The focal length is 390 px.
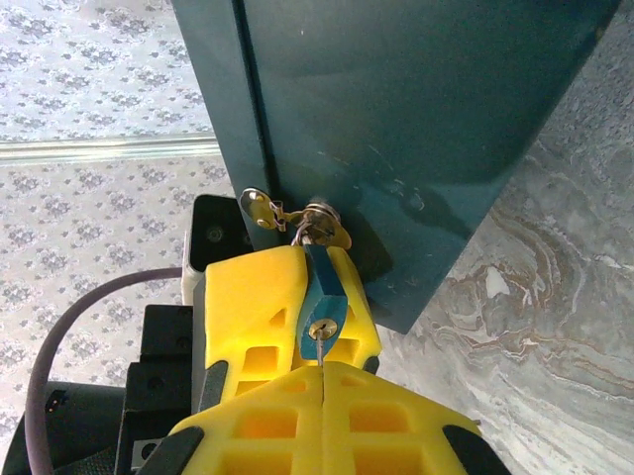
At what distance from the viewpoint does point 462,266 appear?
25.4 centimetres

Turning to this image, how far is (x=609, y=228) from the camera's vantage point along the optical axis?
0.143 m

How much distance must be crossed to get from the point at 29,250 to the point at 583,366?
90.9cm

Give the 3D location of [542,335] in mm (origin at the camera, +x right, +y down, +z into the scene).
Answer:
(107, 47, 184)

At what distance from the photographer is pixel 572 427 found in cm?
16.9

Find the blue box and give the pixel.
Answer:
(395, 120)

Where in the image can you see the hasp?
(265, 210)

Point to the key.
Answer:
(321, 354)

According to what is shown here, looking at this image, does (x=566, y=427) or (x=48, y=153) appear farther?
(x=48, y=153)

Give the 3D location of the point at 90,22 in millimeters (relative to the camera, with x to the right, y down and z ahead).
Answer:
(-315, -297, 528)

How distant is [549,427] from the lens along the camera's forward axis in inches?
7.23

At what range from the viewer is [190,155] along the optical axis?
0.850m

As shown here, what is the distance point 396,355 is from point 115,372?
1.878 feet

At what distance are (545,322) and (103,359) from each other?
768mm

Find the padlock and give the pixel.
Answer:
(321, 292)

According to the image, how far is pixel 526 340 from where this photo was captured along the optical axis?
196mm

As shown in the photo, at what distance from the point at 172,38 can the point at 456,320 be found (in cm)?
56.3

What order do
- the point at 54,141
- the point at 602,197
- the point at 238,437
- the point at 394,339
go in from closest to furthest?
the point at 238,437
the point at 602,197
the point at 394,339
the point at 54,141

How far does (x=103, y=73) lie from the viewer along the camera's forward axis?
0.628 m

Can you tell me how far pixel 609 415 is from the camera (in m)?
0.150

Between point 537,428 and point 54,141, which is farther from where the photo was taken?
point 54,141
